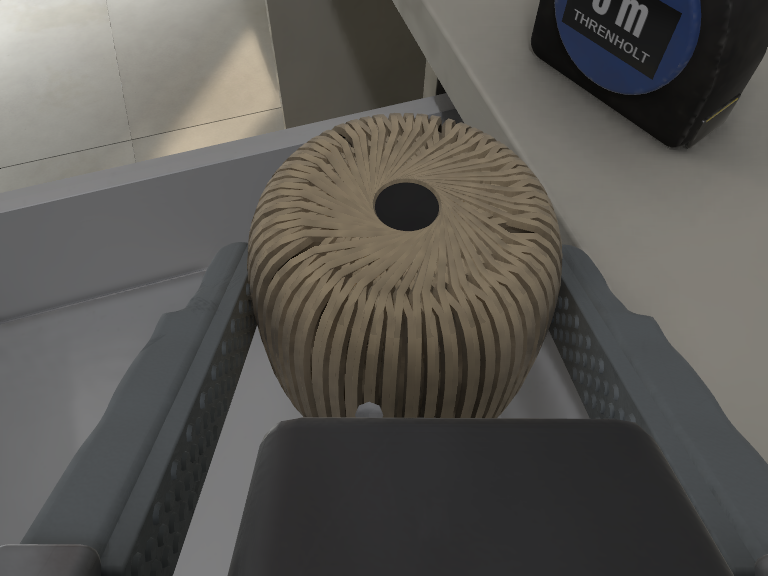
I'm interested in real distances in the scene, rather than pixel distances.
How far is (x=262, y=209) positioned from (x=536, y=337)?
0.067 meters

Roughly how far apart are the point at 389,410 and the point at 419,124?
0.220ft

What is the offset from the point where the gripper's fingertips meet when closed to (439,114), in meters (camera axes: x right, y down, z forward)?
(0.023, -0.082, 0.146)

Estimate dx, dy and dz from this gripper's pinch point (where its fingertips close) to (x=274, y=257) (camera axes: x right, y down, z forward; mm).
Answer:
(-27, -2, -37)

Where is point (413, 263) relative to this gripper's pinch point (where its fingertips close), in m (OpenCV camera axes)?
(0.001, -0.001, -0.040)

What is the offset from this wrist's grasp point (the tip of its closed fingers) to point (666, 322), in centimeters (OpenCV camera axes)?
(7.6, 1.4, 1.4)

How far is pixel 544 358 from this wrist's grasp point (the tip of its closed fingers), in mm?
180

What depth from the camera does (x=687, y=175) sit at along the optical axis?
21.3cm

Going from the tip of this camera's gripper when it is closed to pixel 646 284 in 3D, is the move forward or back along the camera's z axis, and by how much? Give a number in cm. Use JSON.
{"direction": "forward", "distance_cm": 2.1}

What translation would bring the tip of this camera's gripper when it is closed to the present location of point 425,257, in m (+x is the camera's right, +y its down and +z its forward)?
(0.004, -0.002, -0.039)

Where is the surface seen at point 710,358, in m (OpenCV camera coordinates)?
(0.091, 0.020, 0.176)

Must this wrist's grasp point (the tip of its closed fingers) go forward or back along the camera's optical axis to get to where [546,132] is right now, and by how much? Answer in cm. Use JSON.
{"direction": "forward", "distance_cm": 5.5}

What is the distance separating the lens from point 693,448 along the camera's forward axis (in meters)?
0.094

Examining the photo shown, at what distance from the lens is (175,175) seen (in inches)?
11.43

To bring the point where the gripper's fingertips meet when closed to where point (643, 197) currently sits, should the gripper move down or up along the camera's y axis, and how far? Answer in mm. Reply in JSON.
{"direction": "up", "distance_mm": 26}

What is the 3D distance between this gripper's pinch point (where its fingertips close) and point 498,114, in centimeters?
9.1

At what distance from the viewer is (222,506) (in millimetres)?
283

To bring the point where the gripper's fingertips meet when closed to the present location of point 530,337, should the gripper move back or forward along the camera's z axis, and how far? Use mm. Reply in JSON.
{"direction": "back", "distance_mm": 34}

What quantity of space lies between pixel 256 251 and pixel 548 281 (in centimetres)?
6.3

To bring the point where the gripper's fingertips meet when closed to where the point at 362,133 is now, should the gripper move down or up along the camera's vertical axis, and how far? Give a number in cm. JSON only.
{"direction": "up", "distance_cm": 3.2}
